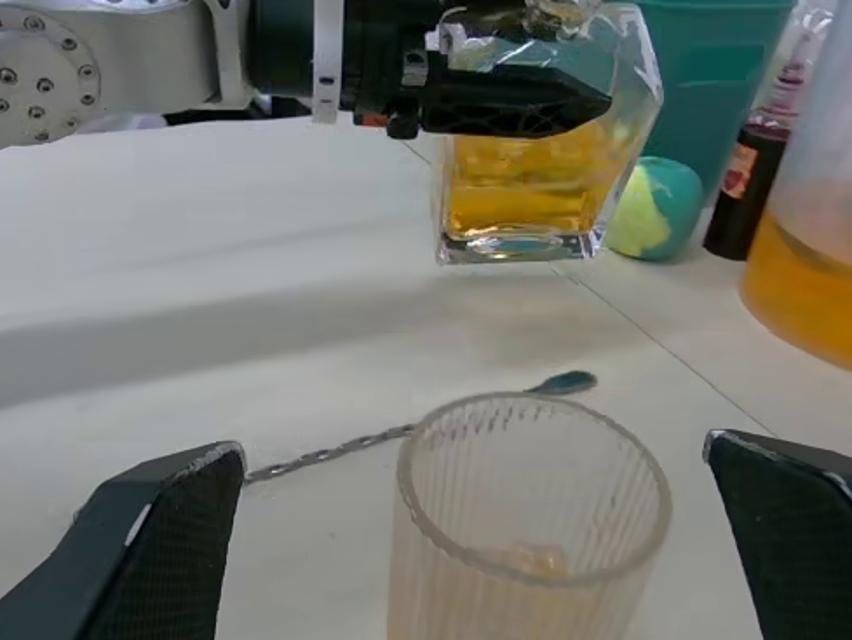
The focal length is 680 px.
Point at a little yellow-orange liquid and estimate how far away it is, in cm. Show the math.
Position in the image: (547, 183)
Edge pixels: (446, 183), (620, 175)
Apparent size = √((620 − 446)² + (183 − 175)²) = 174 px
Real size ≈ 9.3 cm
Depth = focal length × real size ÷ apparent size = 680 × 9.3 ÷ 174 = 36.3 cm
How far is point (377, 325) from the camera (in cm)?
38.7
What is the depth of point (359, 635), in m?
0.23
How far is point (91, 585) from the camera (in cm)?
6.2
